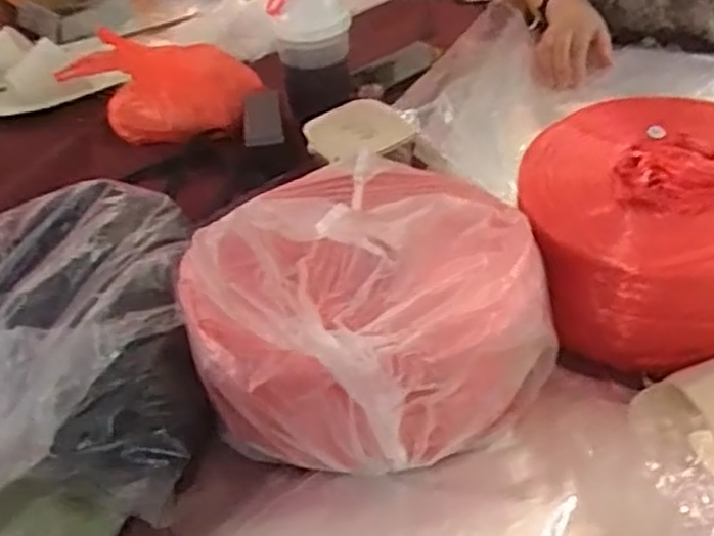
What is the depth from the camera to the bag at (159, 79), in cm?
105.0
